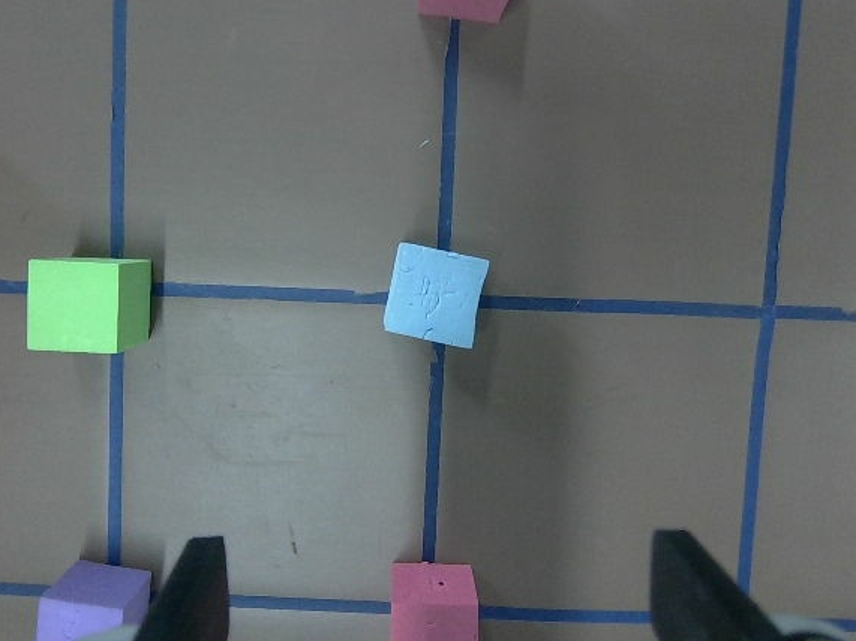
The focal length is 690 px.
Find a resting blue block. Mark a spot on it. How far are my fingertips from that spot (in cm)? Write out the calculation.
Where the fingertips would meet: at (434, 547), depth ~ 16.0 cm
Resting blue block: at (438, 285), depth ~ 46.0 cm
Ahead = object depth - fingertip depth = 46.0 - 16.0 = 30.0 cm
Right of the fingertips ~ 2.5 cm
Down from the fingertips ~ -6.5 cm
Total distance = sqrt(ahead**2 + right**2 + down**2) = sqrt(30.0**2 + 2.5**2 + (-6.5)**2) = 30.8 cm
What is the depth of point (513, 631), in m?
0.53
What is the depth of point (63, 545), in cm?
53.5
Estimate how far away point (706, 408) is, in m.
0.52
